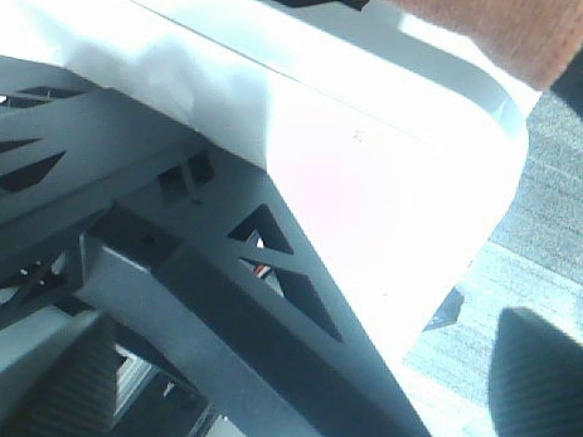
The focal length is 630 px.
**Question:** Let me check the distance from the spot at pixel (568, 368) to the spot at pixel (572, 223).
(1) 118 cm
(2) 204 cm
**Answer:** (1) 118 cm

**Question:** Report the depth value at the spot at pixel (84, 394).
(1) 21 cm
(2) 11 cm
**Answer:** (2) 11 cm

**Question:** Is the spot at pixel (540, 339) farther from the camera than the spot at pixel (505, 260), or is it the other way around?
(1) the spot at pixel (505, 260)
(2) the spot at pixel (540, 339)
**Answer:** (1) the spot at pixel (505, 260)

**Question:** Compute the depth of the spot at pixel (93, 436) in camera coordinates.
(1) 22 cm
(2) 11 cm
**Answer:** (2) 11 cm

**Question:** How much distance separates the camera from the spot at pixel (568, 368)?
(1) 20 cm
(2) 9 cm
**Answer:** (2) 9 cm

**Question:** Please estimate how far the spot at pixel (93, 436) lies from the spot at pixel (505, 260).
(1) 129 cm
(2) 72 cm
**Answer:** (1) 129 cm

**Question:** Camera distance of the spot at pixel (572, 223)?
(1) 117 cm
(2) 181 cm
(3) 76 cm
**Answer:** (1) 117 cm

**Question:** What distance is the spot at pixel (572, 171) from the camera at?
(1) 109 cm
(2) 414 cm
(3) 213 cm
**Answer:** (1) 109 cm

